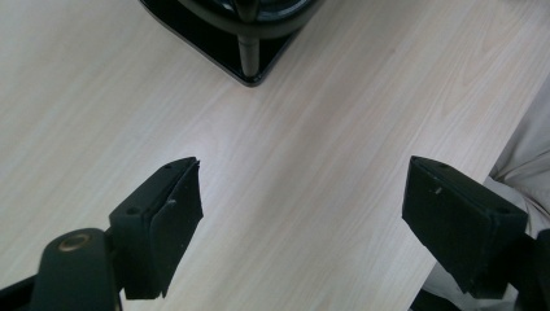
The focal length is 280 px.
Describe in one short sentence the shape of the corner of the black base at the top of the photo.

The corner of the base is rounded.

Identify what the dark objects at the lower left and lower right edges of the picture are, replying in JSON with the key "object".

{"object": "gripper fingers"}

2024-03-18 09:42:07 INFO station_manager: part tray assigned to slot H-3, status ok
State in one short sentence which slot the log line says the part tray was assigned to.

The part tray was assigned to slot H-3.

Which object, the spot at <526, 140> or the point at <249, 55>, has more distance to the camera?

The spot at <526, 140>.

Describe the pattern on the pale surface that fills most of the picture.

light wood grain

